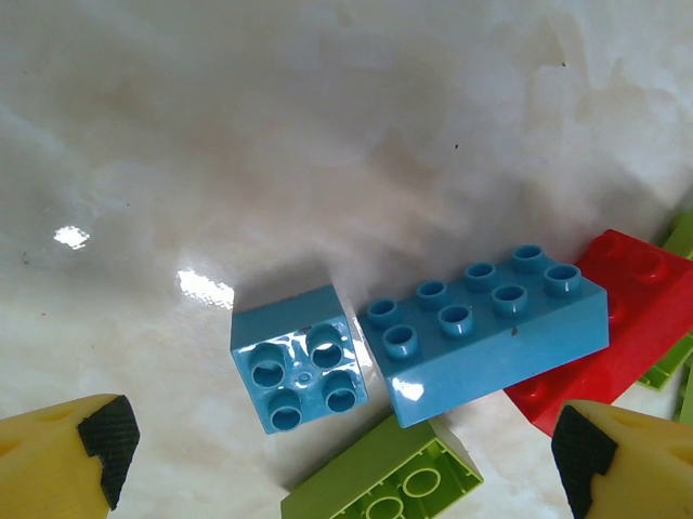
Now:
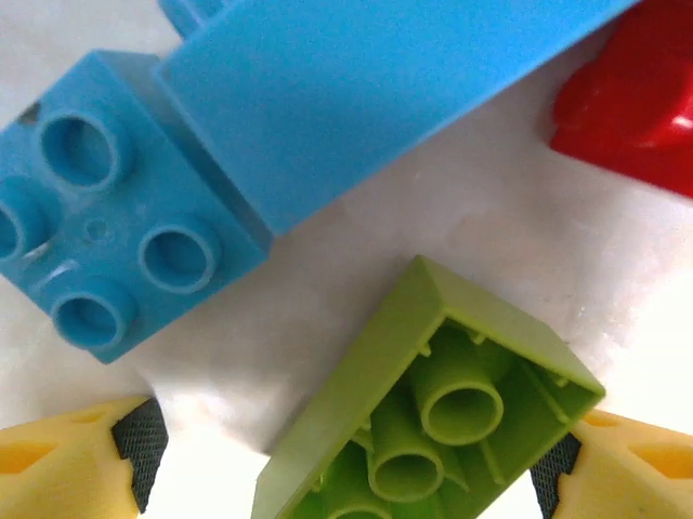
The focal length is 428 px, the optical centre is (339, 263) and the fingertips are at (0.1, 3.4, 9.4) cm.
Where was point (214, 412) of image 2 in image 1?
[267, 457]
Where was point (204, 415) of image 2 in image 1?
[261, 459]
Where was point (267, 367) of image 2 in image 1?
[312, 436]
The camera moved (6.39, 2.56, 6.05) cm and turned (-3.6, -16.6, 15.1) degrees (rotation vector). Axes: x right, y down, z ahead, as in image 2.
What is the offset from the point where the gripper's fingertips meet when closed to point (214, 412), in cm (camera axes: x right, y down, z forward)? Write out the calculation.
Same point in image 1: (267, 457)
Lens distortion: small
With the camera's turn undone = (267, 457) rotated by (3.6, 16.6, -15.1) degrees = (440, 423)
Parallax in x = 440 - 214 = 226 px
Pixels from centre = 440 - 339 = 101 px
Depth = (focal length * move right - pixels from centre * move ahead) / parallax = (428 * 6.39 - 101 * 6.05) / 226 = (2734.92 - 611.05) / 226 = 2123.87 / 226 = 9.4 cm
Right of the camera = (x - centre x) * depth / focal length = (214 - 339) * 9.4 / 428 = -2.7 cm
Down from the camera = (y - centre y) * depth / focal length = (412 - 263) * 9.4 / 428 = 3.3 cm
From the fingertips = (right, down, depth) - fingertips = (-2.7, 3.3, 9.4) - (0.1, 3.4, 9.4) = (-2.8, -0.1, 0.0) cm
Is that point where the fingertips would close? maybe
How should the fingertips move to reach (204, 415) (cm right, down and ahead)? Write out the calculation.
Same point in image 1: (261, 459)
Lens distortion: small
With the camera's turn undone = (261, 459) rotated by (3.6, 16.6, -15.1) degrees = (434, 426)
Parallax in x = 434 - 204 = 230 px
Pixels from centre = 434 - 339 = 95 px
Depth = (focal length * move right - pixels from centre * move ahead) / parallax = (428 * 6.39 - 95 * 6.05) / 230 = (2734.92 - 574.75) / 230 = 2160.17 / 230 = 9.4 cm
Right of the camera = (x - centre x) * depth / focal length = (204 - 339) * 9.4 / 428 = -3.0 cm
Down from the camera = (y - centre y) * depth / focal length = (415 - 263) * 9.4 / 428 = 3.3 cm
From the fingertips = (right, down, depth) - fingertips = (-3.0, 3.3, 9.4) - (0.1, 3.4, 9.4) = (-3.1, -0.1, 0.0) cm
Is that point where the fingertips would close? maybe
